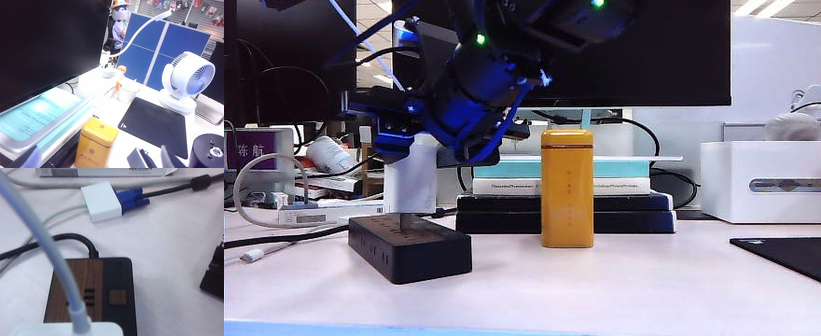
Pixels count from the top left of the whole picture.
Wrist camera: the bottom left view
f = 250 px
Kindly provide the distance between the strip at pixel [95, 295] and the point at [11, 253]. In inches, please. It's about 4.9 inches.
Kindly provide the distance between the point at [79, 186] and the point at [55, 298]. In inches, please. It's about 8.2 inches.
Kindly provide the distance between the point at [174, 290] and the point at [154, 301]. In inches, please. It's about 0.9 inches.
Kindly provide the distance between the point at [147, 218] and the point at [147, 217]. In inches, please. It's about 0.1 inches.
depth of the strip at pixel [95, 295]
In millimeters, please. Somewhere near 201 millimeters.
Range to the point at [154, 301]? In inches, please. Roughly 9.1 inches from the viewpoint.
